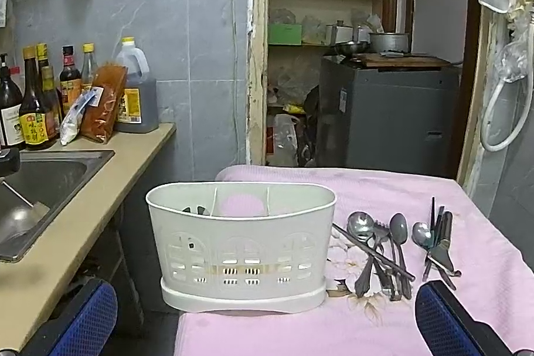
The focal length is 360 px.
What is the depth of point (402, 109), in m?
1.323
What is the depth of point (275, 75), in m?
2.135
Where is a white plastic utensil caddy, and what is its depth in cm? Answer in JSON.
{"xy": [264, 262], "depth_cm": 33.7}
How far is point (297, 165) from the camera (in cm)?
195.8
